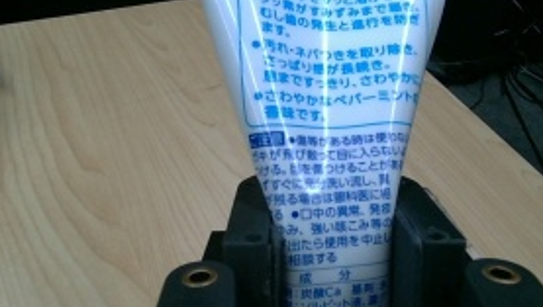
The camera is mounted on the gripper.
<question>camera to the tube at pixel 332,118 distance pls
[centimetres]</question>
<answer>Maybe 8 cm.</answer>
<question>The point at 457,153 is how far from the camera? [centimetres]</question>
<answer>It's roughly 37 cm from the lens.</answer>
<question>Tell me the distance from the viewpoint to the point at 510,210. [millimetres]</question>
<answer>It's 337 mm away.</answer>
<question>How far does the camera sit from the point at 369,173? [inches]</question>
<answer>About 3 in from the camera.</answer>
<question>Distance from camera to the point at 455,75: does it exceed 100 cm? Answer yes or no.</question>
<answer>yes</answer>
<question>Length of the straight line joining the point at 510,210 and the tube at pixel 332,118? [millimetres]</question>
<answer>Close to 322 mm.</answer>
